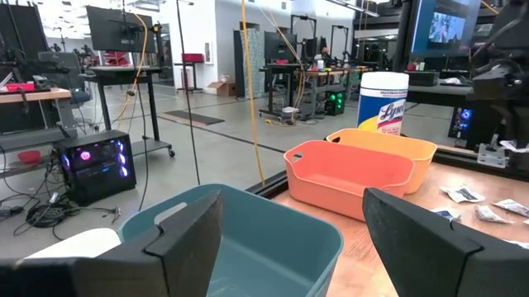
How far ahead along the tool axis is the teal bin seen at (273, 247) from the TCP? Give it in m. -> 0.170 metres
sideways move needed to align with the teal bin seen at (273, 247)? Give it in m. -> Left 0.003 metres
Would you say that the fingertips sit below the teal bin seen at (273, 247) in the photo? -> No
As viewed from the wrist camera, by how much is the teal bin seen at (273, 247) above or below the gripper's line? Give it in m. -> Down 0.166 metres
